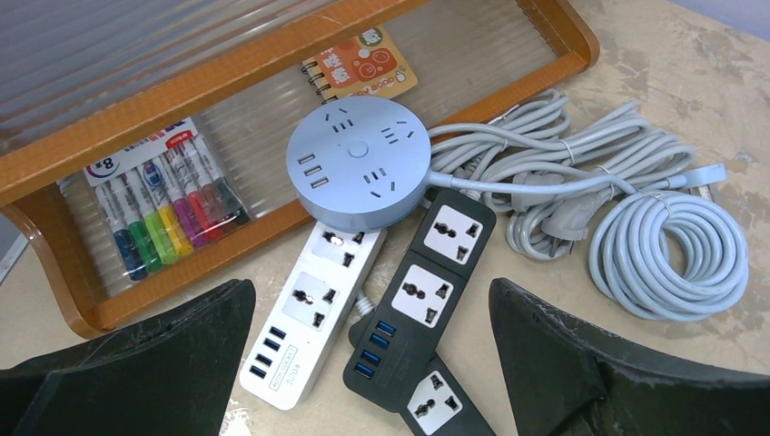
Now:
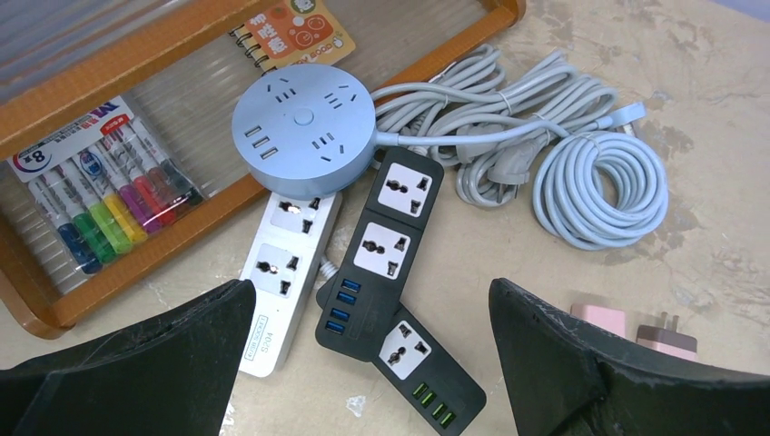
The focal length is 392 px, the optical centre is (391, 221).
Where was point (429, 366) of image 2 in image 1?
[458, 424]
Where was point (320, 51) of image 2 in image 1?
[381, 84]
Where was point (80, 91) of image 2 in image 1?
[149, 113]
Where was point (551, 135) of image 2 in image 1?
[616, 190]
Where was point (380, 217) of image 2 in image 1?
[424, 260]
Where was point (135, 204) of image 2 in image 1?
[186, 218]
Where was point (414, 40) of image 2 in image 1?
[477, 79]
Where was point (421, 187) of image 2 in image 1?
[470, 233]
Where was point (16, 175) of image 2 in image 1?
[86, 179]
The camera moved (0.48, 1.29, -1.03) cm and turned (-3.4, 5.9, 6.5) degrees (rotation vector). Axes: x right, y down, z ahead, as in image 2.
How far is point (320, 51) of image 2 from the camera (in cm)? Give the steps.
Same point in image 1: (381, 84)
Lens distortion: small
Corrected for the turn = (381, 84) rotated by (3.4, -5.9, -6.5) degrees = (322, 60)
Disparity in y = 60 − 51 = 9 px, too small to triangulate
Estimated depth ≈ 34.4 cm
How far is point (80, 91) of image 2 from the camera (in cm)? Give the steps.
Same point in image 1: (149, 113)
Lens distortion: small
Corrected for the turn = (149, 113) rotated by (3.4, -5.9, -6.5) degrees = (71, 112)
Disparity in y = 112 − 91 = 21 px
Pixels from centre = 112 − 221 = -109 px
Depth = (focal length × move down − pixels from centre × move ahead) ÷ disparity = (392 × 1.29 − (-109) × (-1.03)) ÷ 21 = (505.68 − 112.27) ÷ 21 = 393.41 ÷ 21 = 18.7 cm
